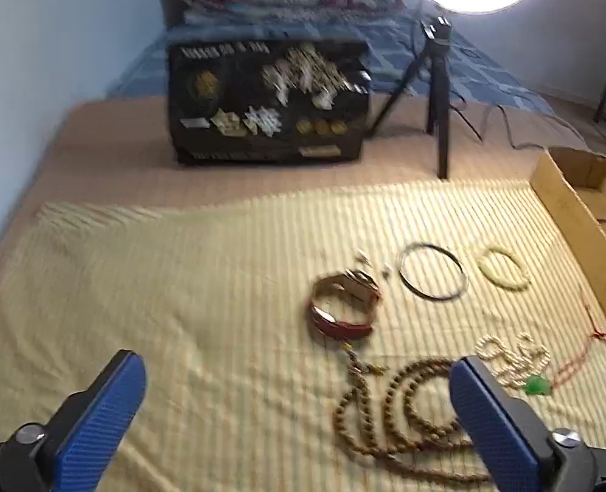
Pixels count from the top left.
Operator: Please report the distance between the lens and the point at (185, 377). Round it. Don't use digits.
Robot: Twenty-six centimetres
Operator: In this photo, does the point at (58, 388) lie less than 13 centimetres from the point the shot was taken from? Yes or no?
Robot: No
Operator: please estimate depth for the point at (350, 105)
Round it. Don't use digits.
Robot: Forty-two centimetres
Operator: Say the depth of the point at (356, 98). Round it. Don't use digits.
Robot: Forty-one centimetres
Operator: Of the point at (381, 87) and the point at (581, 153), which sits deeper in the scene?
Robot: The point at (381, 87)
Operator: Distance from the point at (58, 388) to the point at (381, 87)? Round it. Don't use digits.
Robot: Seventy centimetres
